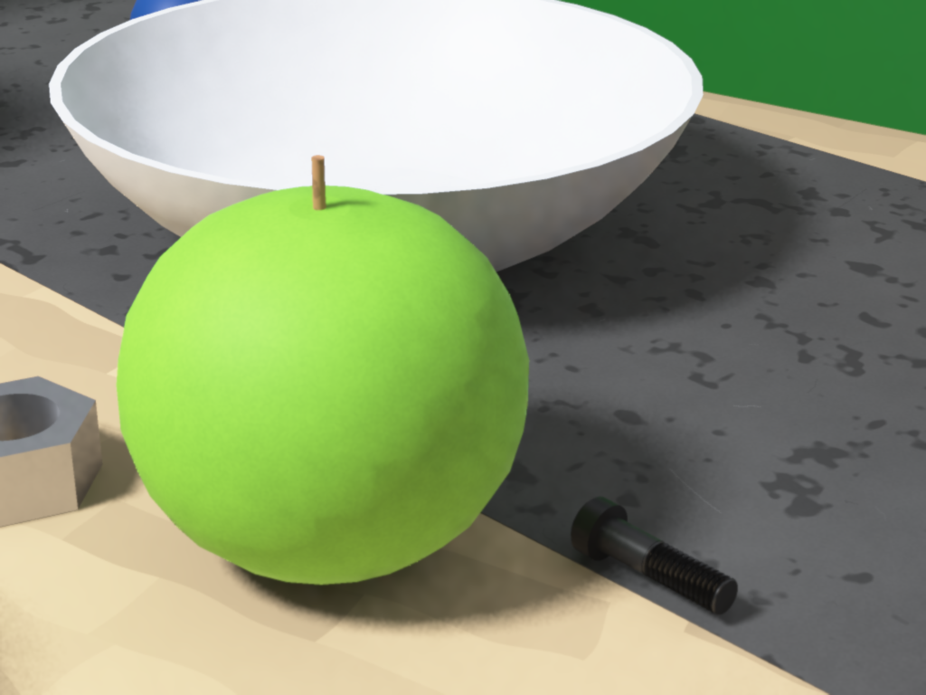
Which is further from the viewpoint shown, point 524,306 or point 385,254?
point 524,306

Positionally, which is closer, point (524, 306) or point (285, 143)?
point (524, 306)

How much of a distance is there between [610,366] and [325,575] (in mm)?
128

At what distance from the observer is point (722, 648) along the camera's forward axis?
32.1cm

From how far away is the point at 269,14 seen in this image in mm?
543

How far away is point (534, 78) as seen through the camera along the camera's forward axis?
1.757 ft

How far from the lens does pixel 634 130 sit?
1.621 feet

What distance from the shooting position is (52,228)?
0.493m

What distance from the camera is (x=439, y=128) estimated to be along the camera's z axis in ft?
1.772

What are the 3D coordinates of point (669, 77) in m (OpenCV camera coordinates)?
(0.060, -0.079, 0.489)

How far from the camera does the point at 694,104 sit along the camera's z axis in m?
0.451

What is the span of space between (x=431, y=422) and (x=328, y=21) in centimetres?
27.8

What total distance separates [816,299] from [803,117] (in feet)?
0.488

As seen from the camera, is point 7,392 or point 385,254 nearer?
point 385,254

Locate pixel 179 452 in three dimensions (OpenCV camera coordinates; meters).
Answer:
(-0.051, 0.019, 0.304)

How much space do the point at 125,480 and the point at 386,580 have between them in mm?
70

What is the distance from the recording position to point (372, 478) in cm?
29.9

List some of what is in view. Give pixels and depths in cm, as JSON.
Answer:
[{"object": "bolt", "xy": [649, 556], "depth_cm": 33.3}]
